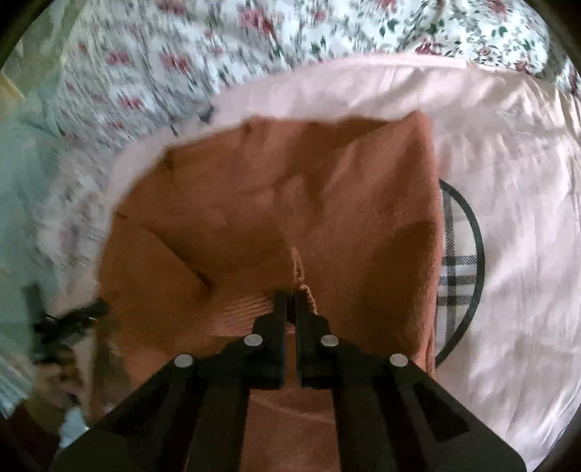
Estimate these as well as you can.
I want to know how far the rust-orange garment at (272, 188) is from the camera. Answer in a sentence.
That's 18.7 centimetres.
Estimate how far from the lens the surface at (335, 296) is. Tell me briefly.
About 13.2 centimetres.
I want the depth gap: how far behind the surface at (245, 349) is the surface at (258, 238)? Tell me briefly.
Approximately 10.3 centimetres.
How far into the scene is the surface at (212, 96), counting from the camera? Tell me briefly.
27.6 centimetres from the camera.
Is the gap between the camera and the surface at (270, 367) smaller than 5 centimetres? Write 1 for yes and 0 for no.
0
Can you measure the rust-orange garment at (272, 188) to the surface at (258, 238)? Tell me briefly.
Roughly 4.5 centimetres in a straight line.
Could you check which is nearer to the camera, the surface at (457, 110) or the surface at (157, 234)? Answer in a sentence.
I'd say the surface at (457, 110).
